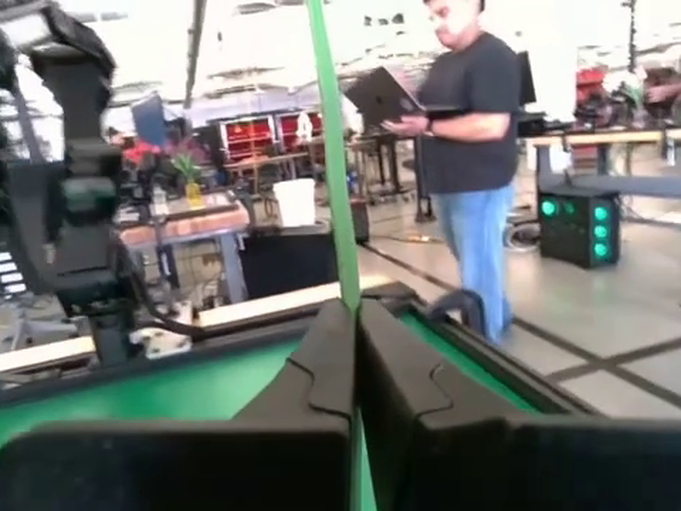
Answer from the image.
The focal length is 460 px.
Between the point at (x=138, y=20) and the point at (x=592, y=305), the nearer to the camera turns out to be the point at (x=592, y=305).
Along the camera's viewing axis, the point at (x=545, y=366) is 7.1 ft out.
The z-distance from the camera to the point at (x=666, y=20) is 11.3 ft.
